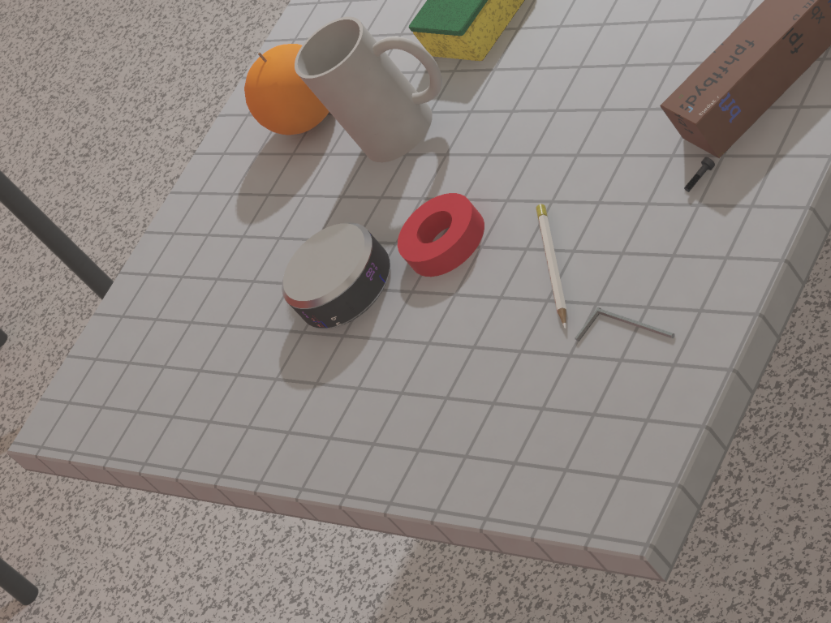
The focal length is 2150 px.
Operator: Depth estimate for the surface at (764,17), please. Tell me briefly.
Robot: It's 5.1 ft away.
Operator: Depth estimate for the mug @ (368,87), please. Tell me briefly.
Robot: It's 5.7 ft away.
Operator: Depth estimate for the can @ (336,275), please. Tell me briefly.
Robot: It's 5.5 ft away.
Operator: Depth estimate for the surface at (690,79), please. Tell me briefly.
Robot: It's 5.1 ft away.
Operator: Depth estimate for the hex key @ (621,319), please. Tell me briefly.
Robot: It's 4.9 ft away.
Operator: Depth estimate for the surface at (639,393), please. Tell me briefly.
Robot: It's 4.8 ft away.
